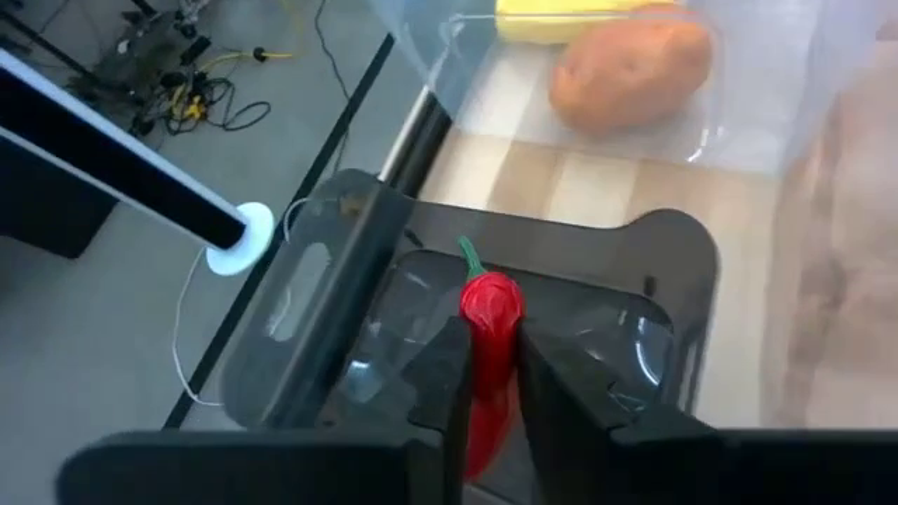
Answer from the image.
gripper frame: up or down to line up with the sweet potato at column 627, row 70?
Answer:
Up.
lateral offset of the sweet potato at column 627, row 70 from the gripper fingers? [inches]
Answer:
Right 2.8 inches.
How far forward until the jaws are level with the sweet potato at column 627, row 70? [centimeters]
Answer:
Approximately 13.3 centimeters.
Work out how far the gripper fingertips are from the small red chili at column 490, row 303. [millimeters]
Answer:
Approximately 12 millimeters.
